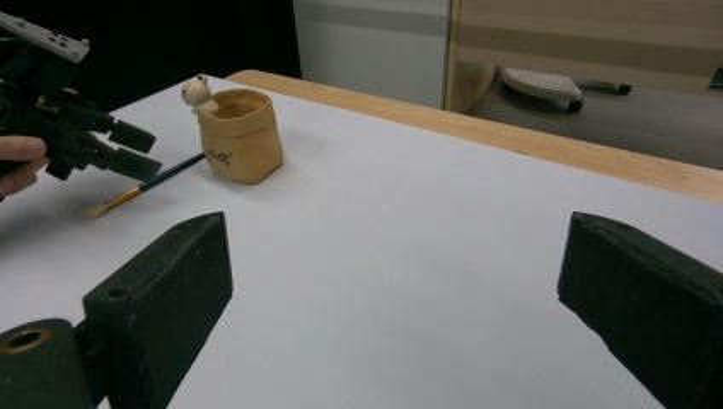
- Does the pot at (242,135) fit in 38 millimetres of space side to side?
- No
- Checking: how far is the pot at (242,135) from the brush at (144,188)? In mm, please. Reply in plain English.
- Straight-line distance, the pot at (242,135) to the brush at (144,188): 134 millimetres.
